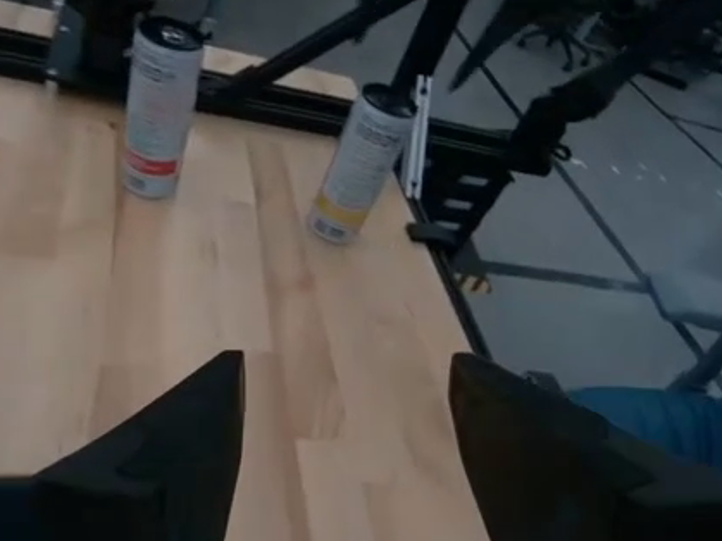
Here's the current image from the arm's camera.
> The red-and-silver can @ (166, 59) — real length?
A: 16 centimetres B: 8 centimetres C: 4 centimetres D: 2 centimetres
A: 16 centimetres
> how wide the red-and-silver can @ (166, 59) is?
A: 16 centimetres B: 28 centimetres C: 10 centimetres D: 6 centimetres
D: 6 centimetres
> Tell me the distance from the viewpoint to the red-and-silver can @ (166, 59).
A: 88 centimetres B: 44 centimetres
B: 44 centimetres
